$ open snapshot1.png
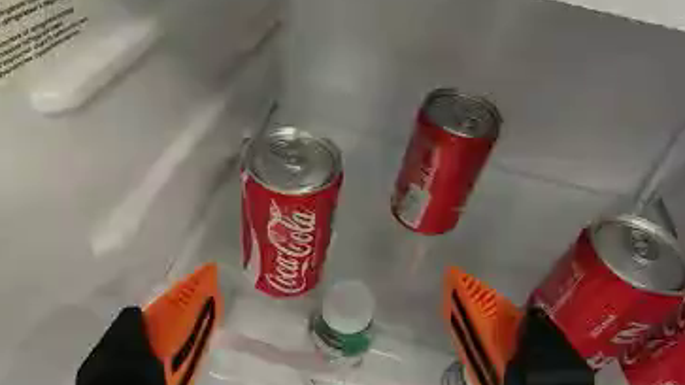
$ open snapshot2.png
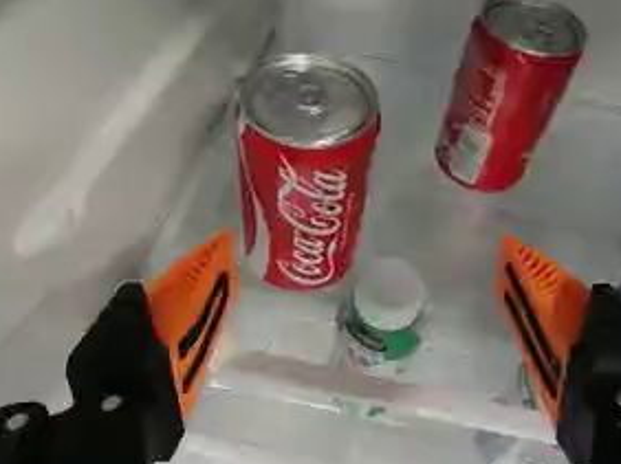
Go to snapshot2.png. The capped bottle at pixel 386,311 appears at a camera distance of 29.8 cm.
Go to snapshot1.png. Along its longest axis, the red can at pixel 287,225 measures 11.1 cm.
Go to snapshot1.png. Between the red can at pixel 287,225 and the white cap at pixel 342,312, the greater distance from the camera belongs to the white cap.
